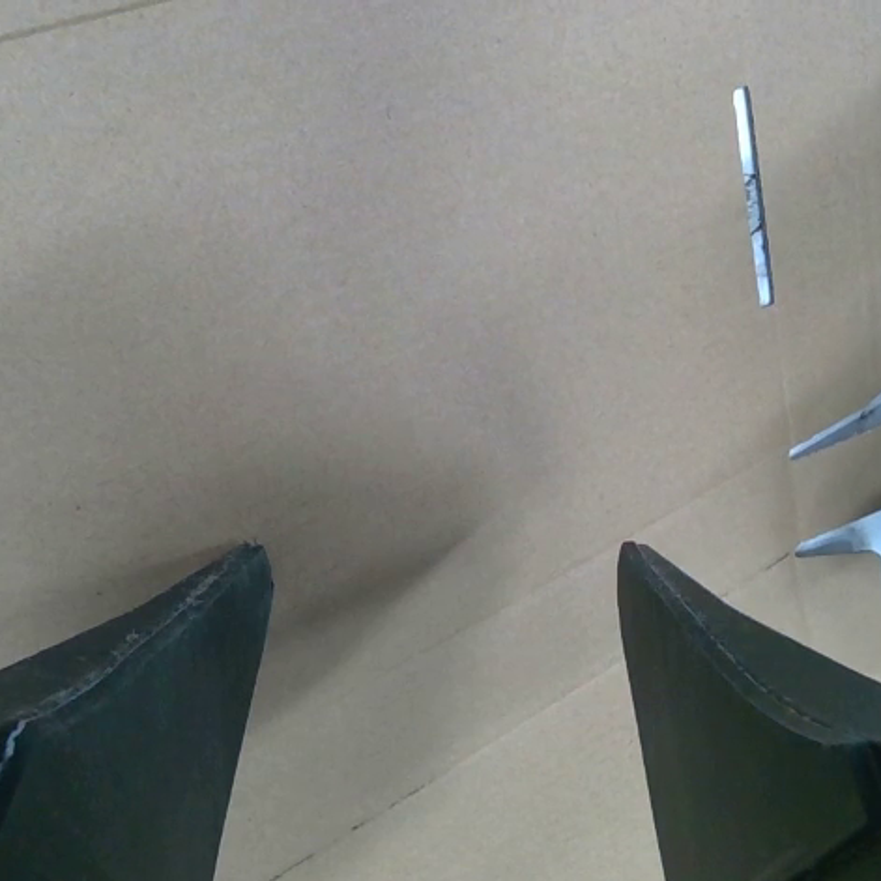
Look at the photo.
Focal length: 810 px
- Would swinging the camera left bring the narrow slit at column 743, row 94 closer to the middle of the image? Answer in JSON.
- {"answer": "no"}
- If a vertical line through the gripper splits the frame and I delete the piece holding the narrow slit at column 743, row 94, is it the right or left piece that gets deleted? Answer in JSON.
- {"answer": "right"}
